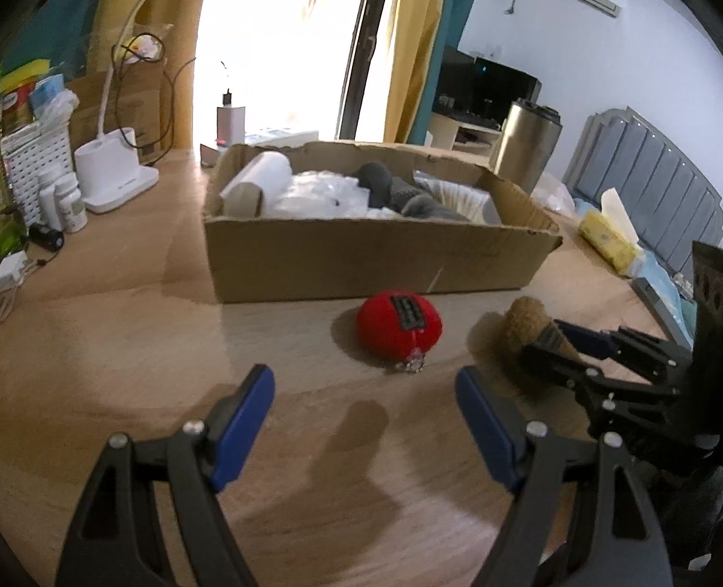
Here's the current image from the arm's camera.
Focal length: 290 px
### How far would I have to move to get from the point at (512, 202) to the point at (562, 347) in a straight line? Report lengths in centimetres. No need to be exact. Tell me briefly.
About 16 centimeters, straight-line.

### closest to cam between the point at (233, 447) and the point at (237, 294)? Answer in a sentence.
The point at (233, 447) is nearer the lens.

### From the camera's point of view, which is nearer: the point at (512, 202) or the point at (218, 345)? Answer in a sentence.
The point at (218, 345) is nearer the lens.

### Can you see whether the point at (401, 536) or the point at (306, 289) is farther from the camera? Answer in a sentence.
That would be the point at (306, 289).

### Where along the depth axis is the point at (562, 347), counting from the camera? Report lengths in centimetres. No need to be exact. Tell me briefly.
Looks like 15 centimeters.

